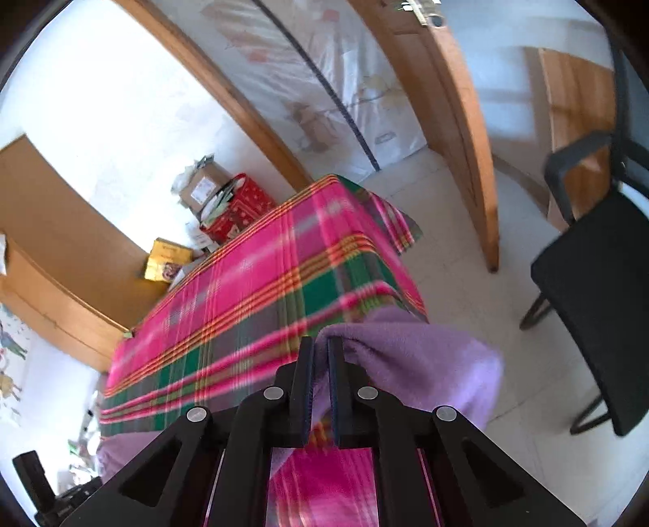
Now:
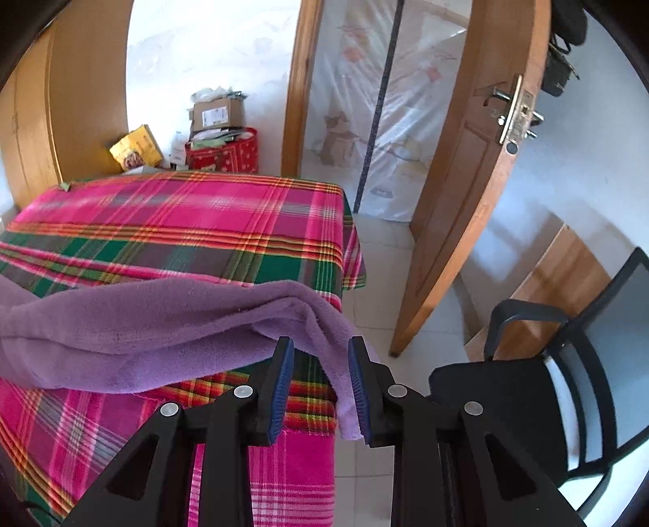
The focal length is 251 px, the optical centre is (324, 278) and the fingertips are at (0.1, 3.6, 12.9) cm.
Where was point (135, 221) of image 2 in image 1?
[196, 326]
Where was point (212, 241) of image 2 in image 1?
[258, 303]
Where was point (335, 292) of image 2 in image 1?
[375, 277]
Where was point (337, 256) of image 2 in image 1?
[361, 242]
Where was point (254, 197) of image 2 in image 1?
[269, 239]
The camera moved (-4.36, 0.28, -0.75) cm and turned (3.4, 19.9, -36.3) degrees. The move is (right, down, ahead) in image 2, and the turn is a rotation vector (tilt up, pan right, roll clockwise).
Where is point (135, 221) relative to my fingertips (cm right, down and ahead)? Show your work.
In image 1: (196, 326)
Lens distortion: too large to triangulate
Depth by eye: about 23.1 cm
Right of the camera: about -22.6 cm
Down from the camera: about -6.8 cm
Offset = (right, down, depth) - fingertips = (-22.6, -6.8, 23.1) - (0.1, 3.6, 12.9) = (-22.7, -10.4, 10.2) cm
Between the fingers? no
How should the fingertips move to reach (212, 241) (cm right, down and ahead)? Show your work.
In image 1: (258, 303)
Lens distortion: too large to triangulate
Depth by eye: about 22.1 cm
Right of the camera: about -10.7 cm
Down from the camera: about -3.5 cm
Offset = (right, down, depth) - fingertips = (-10.7, -3.5, 22.1) - (0.1, 3.6, 12.9) = (-10.8, -7.1, 9.2) cm
Between the fingers? no
